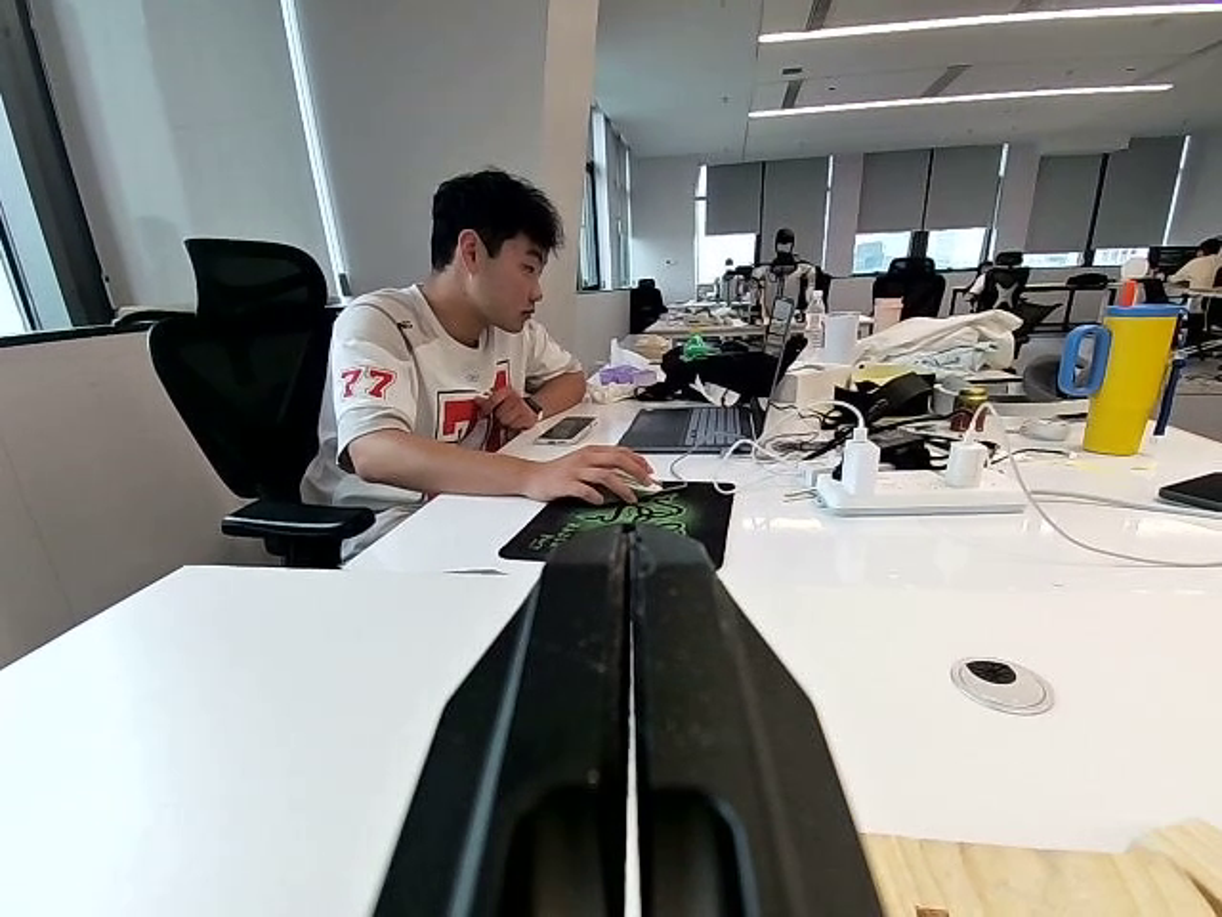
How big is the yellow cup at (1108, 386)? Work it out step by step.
Actual size ≈ 20.2 cm
Edge pixels: (1092, 451), (1128, 308)
Size in pixels = √((1128 - 1092)² + (451 - 308)²) = 147 px
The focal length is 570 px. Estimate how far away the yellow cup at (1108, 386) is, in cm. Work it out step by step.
Depth = focal length × actual size / size in pixels = 570 × 20.2 / 147 = 78.3 cm
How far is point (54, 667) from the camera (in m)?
0.45
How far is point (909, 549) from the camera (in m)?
0.59
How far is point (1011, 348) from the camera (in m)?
1.48
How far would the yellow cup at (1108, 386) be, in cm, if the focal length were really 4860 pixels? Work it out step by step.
Depth = focal length × actual size / size in pixels = 4860 × 20.2 / 147 = 667.8 cm
